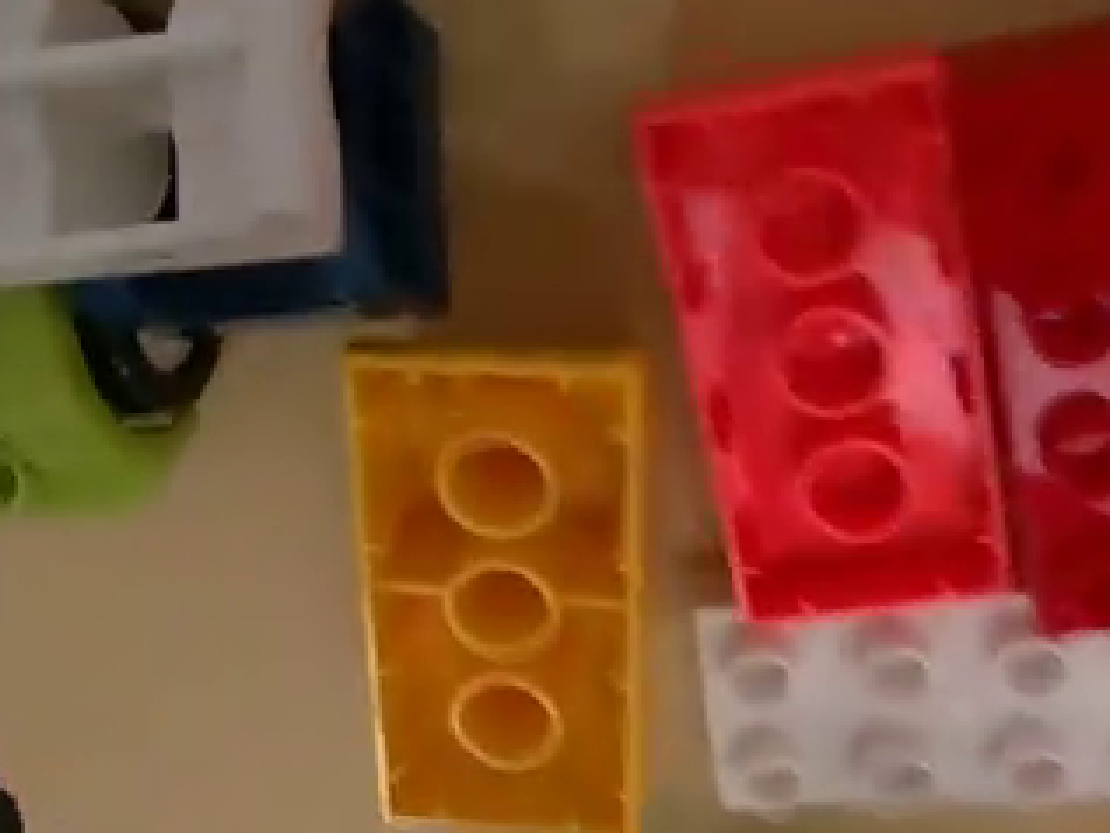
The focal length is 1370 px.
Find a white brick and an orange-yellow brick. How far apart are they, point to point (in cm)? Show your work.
White brick: pixel (964, 708), depth ≈ 17.2 cm
Orange-yellow brick: pixel (498, 600), depth ≈ 16.1 cm
Difference in the image plane ≈ 6.0 cm
Depth difference = 17.2 - 16.1 = 1.1 cm
Distance = sqrt(difference in the image plane^2 + depth difference^2) = sqrt(6.0^2 + 1.1^2) = 6.1 cm
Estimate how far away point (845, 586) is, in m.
0.162
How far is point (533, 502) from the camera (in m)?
0.154
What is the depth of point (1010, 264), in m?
0.141
